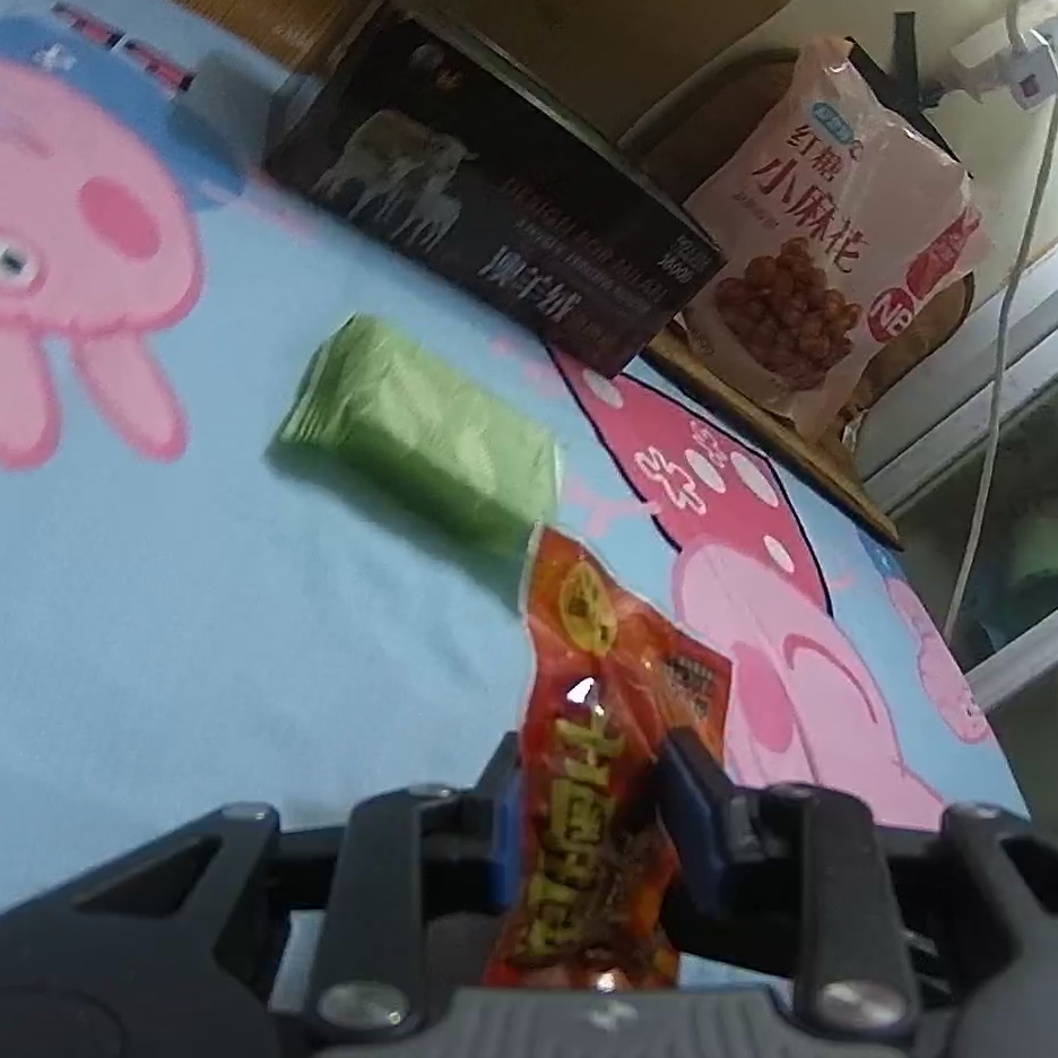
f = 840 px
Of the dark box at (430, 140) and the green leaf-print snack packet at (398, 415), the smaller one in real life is the green leaf-print snack packet.
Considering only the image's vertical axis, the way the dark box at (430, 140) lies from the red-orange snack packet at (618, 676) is up.
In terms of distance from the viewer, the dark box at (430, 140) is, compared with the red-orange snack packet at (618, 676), farther.
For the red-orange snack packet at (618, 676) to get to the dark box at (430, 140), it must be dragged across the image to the left.
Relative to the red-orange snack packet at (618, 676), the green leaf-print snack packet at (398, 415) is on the left in the image.
